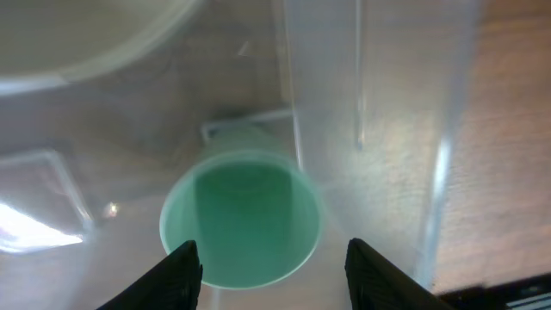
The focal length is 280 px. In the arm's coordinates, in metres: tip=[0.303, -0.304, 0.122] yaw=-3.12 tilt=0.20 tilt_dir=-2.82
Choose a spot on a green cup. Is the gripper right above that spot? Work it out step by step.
Green cup: pixel (244, 168)
Where the gripper would land: (243, 135)
Gap right in the picture ≈ -0.001 m
Gap up in the picture ≈ -0.023 m
Picture right, in the arm's axes = (cos(yaw), sin(yaw)) = (cos(-3.12), sin(-3.12)) = (-1.000, -0.022)
Picture up, in the arm's axes = (-sin(yaw), cos(yaw)) = (0.022, -1.000)
Move = gap right × picture right + gap up × picture up = -0.001 × (-1.000, -0.022) + (-0.023) × (0.022, -1.000) = (0.000, 0.023) m
Target = tip + move = (0.303, -0.304) + (0.000, 0.023) = (0.303, -0.281) m
Distance to move = √(0.000² + 0.023²) = 0.023 m
Lined up (within 0.02 m)? 0.023 ≥ 0.02, so no
